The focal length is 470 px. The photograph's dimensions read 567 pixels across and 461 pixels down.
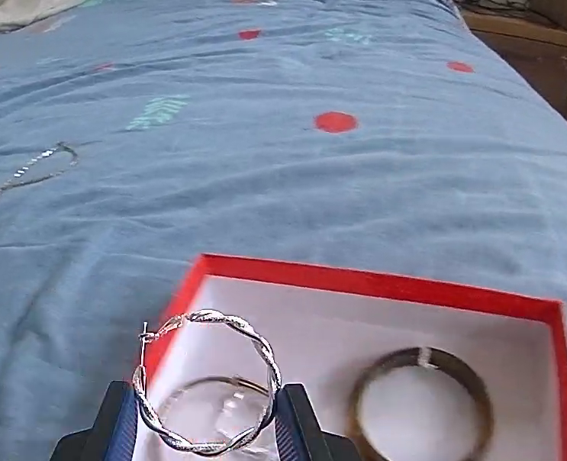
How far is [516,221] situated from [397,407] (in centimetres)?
18.6

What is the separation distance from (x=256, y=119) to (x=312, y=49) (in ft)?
0.882

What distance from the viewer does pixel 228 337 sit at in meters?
0.256

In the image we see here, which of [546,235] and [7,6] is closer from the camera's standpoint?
[546,235]

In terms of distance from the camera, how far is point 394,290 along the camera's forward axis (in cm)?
23.9

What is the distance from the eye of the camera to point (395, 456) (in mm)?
197

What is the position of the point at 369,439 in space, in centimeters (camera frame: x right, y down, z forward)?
(4.4, 9.7, 20.4)

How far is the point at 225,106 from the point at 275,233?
0.240m

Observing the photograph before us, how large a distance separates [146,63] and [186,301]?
0.534 meters

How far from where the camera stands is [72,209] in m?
0.356

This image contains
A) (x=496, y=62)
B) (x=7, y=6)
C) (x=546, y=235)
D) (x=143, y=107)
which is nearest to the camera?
(x=546, y=235)

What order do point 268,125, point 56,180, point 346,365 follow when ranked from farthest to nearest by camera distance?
point 268,125, point 56,180, point 346,365

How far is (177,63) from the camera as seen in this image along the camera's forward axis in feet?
2.117

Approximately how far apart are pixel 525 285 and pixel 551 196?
0.127m

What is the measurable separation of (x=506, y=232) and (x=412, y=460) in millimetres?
188

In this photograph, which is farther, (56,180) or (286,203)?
(56,180)

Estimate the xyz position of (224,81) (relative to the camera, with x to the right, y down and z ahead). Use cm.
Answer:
(-7.0, -19.2, 58.0)

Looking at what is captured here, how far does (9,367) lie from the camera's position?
0.228 m

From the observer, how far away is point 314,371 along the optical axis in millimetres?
237

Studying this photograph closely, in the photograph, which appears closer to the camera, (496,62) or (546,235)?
(546,235)

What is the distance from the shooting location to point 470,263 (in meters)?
0.292

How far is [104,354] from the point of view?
0.242m

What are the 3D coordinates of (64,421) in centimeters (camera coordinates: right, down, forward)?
(-11.0, 9.7, 20.6)
